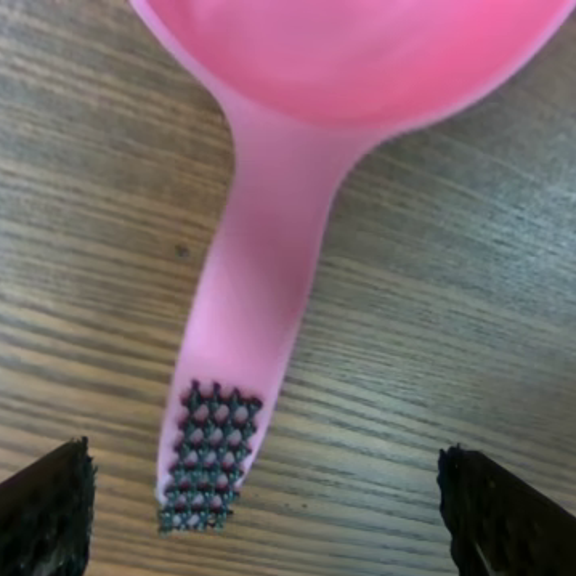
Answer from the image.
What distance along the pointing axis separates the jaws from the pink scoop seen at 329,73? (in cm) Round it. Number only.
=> 4
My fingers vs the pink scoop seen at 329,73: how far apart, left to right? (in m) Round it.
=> 0.01 to the right
